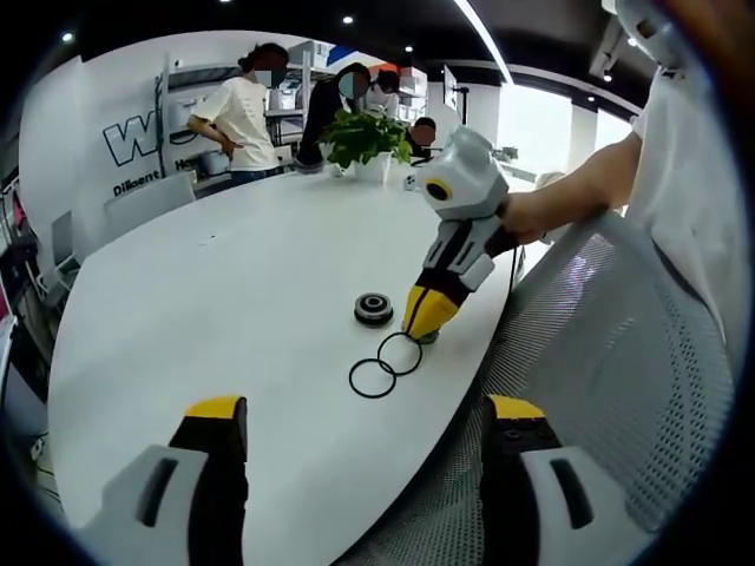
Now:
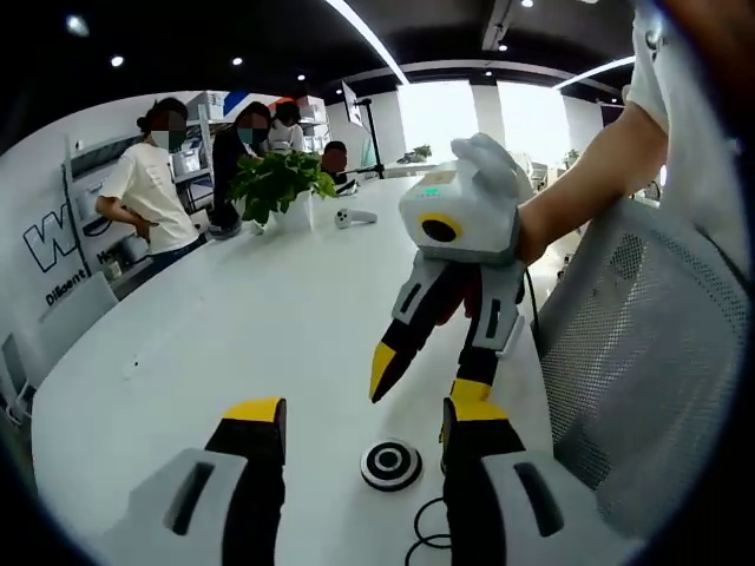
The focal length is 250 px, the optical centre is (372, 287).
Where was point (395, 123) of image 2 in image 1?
[491, 117]
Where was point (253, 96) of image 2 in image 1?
[357, 55]
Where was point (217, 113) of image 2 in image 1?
[320, 63]
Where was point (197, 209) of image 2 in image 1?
[282, 143]
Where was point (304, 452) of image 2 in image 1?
[324, 296]
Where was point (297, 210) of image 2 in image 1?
[375, 166]
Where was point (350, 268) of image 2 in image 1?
[402, 216]
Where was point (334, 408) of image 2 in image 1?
[354, 281]
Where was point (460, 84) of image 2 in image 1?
[563, 100]
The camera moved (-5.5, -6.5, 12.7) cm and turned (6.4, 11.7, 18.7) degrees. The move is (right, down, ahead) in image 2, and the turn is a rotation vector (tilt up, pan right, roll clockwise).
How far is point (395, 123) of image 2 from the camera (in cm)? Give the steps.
Same point in image 1: (491, 117)
Lens distortion: too large to triangulate
Estimated depth ≈ 459.7 cm
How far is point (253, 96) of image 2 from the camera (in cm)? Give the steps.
Same point in image 1: (357, 55)
Lens distortion: too large to triangulate
Estimated depth ≈ 274.2 cm
